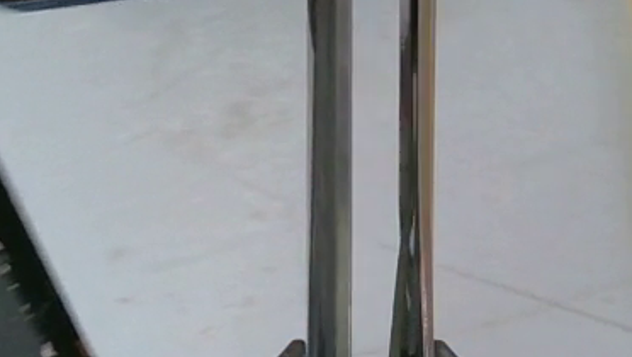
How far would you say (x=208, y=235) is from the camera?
1.041 feet

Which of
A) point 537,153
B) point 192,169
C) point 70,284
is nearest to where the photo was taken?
point 537,153

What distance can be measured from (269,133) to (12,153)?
0.110 metres

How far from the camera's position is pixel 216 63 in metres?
0.298

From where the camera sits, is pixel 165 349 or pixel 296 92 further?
pixel 165 349

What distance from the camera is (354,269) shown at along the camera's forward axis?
0.313 meters

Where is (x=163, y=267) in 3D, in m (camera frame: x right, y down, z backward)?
(-0.066, 0.040, -0.324)

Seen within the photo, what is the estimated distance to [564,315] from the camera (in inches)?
11.94

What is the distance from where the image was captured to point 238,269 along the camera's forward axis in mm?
319

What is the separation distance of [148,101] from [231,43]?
0.042m

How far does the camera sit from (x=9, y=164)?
0.321 m

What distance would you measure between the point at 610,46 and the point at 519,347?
0.130 m

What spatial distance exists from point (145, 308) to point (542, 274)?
0.576 feet

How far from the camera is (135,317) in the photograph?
0.333 m

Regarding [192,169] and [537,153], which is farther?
[192,169]

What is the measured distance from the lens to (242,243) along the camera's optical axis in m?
0.316

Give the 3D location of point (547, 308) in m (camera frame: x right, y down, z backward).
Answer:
(0.100, 0.056, -0.304)
